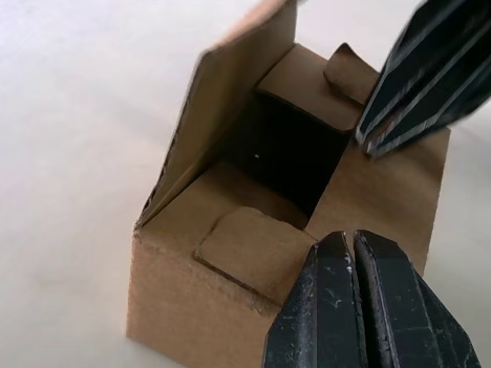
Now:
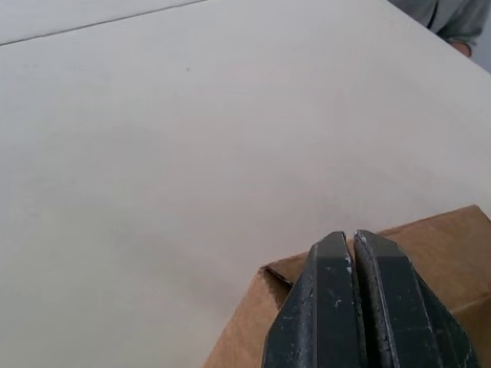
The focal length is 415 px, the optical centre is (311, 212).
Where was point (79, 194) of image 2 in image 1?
[12, 109]
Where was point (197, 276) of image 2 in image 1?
[129, 176]
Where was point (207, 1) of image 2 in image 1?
out of view
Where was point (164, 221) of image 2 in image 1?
[98, 130]
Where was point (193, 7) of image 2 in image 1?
out of view
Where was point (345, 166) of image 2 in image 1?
hidden
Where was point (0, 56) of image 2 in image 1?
out of view
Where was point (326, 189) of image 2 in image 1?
hidden
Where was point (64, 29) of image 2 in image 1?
out of view
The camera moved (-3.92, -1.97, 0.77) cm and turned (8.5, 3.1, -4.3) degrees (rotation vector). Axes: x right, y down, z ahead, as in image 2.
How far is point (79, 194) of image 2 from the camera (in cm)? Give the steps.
In image 1: (12, 109)
Lens distortion: too large to triangulate
Estimated depth ≈ 15.5 cm
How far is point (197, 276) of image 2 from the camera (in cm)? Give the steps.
In image 1: (129, 176)
Lens distortion: small
With the camera's turn undone = (129, 176) rotated by (-8.5, -3.1, 4.3) degrees = (103, 223)
Shift in x = 103 - 197 = -94 px
Pixels from centre = 103 - 311 = -208 px
Depth = (focal length * move right - pixels from centre * move ahead) / shift = (415 * (-3.92) - (-208) * 0.77) / (-94) = (-1626.8 - (-160.16)) / (-94) = -1466.64 / (-94) = 15.6 cm
